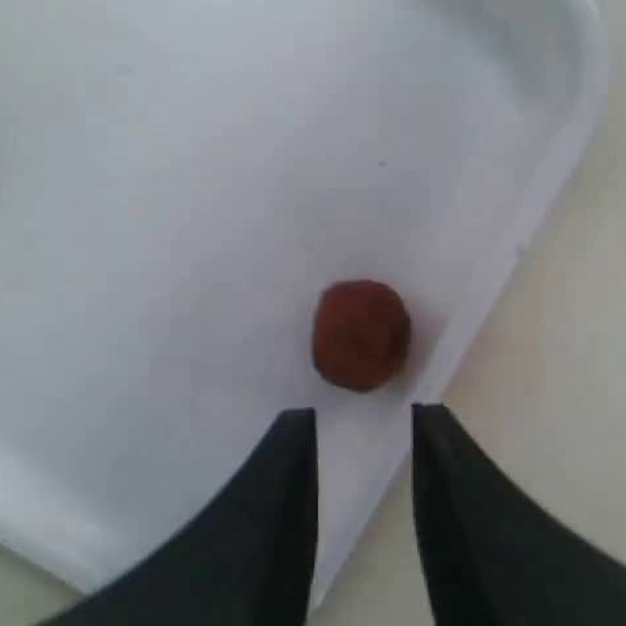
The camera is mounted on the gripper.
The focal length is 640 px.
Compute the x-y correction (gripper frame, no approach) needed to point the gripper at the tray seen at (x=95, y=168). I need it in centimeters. Left by 6.9cm; up by 4.1cm.
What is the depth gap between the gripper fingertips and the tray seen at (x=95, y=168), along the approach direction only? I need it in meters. 0.066m.
